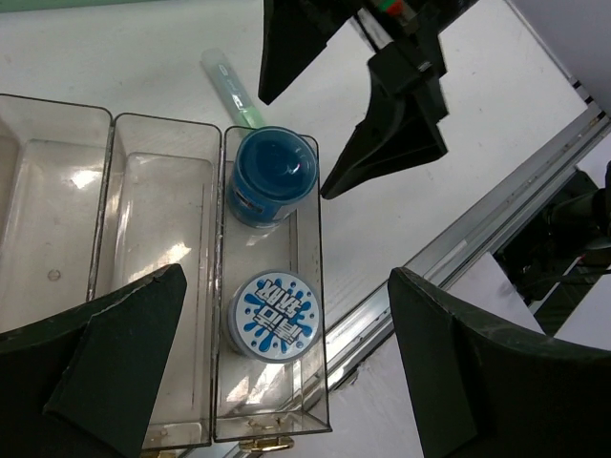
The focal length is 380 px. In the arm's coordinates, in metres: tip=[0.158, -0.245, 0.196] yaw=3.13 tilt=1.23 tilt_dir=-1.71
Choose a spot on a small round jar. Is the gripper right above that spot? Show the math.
Small round jar: at (272, 322)
Spot straight below the gripper: (238, 308)
Gap right in the image ≈ 0.024 m
Gap up in the image ≈ -0.009 m
Image right, in the arm's axes = (cos(yaw), sin(yaw)) = (cos(3.13), sin(3.13)) = (-1.000, 0.012)
Image up, in the arm's axes = (-sin(yaw), cos(yaw)) = (-0.012, -1.000)
Move = gap right × image right + gap up × image up = 0.024 × (-1.000, 0.012) + (-0.009) × (-0.012, -1.000) = (-0.024, 0.009) m
New position = tip + move = (0.158, -0.245) + (-0.024, 0.009) = (0.134, -0.236) m
Distance to move = √((-0.024)² + 0.009²) = 0.026 m
Lined up (within 0.02 m)? 0.026 ≥ 0.02, so no
